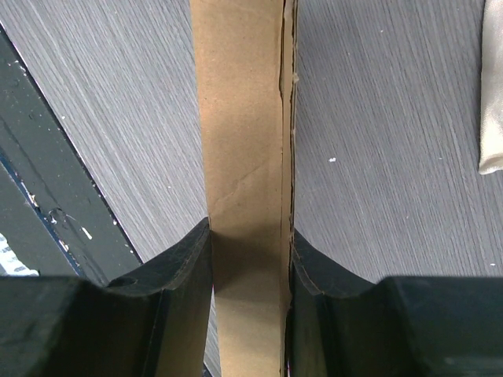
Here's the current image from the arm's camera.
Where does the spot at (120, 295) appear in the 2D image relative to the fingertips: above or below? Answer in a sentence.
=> The spot at (120, 295) appears below the fingertips in the 2D image.
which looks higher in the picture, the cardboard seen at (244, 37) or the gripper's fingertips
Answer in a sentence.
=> The cardboard seen at (244, 37) is higher in the picture.
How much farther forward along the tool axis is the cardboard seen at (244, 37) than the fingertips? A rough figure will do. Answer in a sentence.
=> Measured along the approach axis, the fingertips are short of the cardboard seen at (244, 37) by 1 centimeter.
